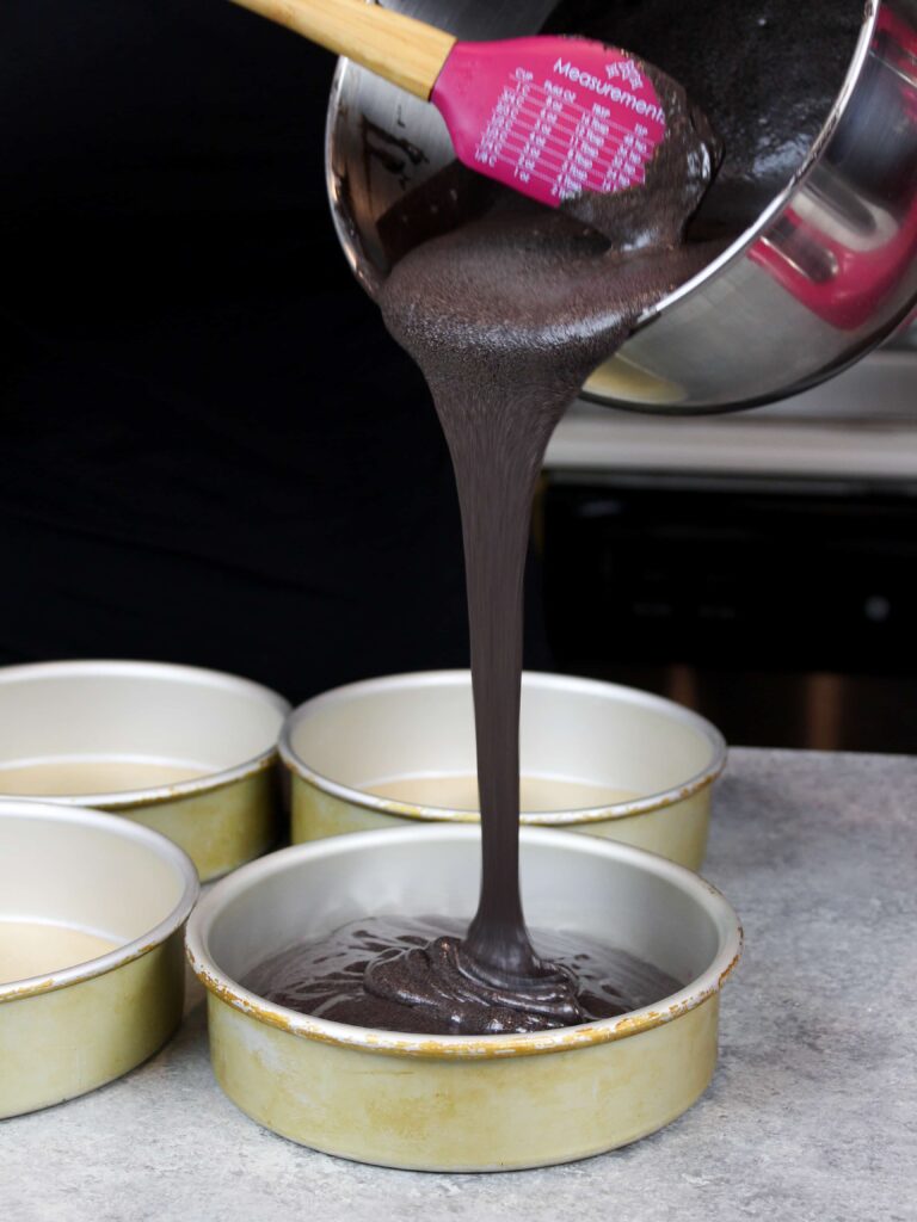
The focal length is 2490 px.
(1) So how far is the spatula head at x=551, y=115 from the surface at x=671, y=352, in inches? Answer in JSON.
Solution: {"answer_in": 3.6}
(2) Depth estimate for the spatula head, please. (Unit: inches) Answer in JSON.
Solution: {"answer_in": 33.4}
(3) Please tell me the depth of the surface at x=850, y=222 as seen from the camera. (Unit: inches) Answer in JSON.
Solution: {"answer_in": 31.9}
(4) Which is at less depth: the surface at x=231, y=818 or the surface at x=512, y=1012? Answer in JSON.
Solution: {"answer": "surface at x=512, y=1012"}
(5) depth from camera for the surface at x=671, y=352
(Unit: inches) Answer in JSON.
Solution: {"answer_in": 33.5}
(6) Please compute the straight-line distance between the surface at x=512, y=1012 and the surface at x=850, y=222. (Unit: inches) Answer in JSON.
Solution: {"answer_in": 11.4}
